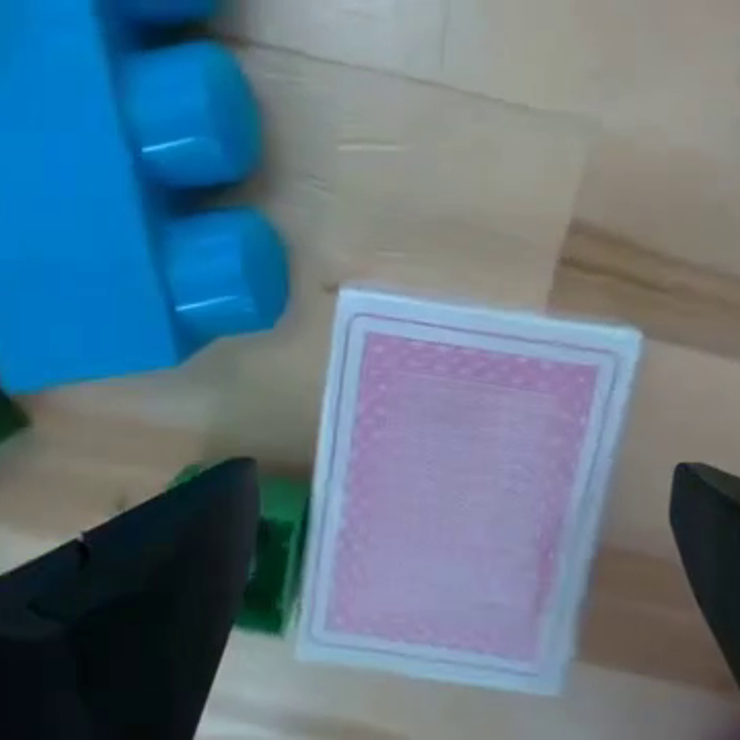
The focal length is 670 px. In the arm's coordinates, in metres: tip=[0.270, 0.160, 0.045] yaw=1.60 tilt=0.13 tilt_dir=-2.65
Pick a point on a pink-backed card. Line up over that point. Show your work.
Pink-backed card: pixel (467, 414)
Where the gripper would land: (463, 414)
Gap right in the picture ~ 0.001 m
Gap up in the picture ~ 0.000 m
Picture right, in the arm's axes = (cos(yaw), sin(yaw)) = (cos(1.60), sin(1.60)) = (-0.029, 1.000)
Picture up, in the arm's axes = (-sin(yaw), cos(yaw)) = (-1.000, -0.029)
Move = gap right * picture right + gap up * picture up = 0.001 * (-0.029, 1.000) + 0.000 * (-1.000, -0.029) = (0.000, 0.001) m
Target = tip + move = (0.270, 0.160) + (0.000, 0.001) = (0.270, 0.161) m
Length of the move = sqrt(0.000**2 + 0.001**2) = 0.001 m
Lined up to begin with (within 0.02 m)? 0.001 < 0.02, so yes
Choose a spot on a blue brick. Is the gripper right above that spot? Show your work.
Blue brick: pixel (58, 188)
Where the gripper would land: (463, 414)
Gap right in the picture ~ -0.078 m
Gap up in the picture ~ 0.048 m
Picture right, in the arm's axes = (cos(yaw), sin(yaw)) = (cos(1.60), sin(1.60)) = (-0.029, 1.000)
Picture up, in the arm's axes = (-sin(yaw), cos(yaw)) = (-1.000, -0.029)
Move = gap right * picture right + gap up * picture up = -0.078 * (-0.029, 1.000) + 0.048 * (-1.000, -0.029) = (-0.046, -0.079) m
Target = tip + move = (0.270, 0.160) + (-0.046, -0.079) = (0.224, 0.081) m
Length of the move = sqrt((-0.046)**2 + (-0.079)**2) = 0.091 m
Lined up (within 0.02 m)? 0.091 >= 0.02, so no
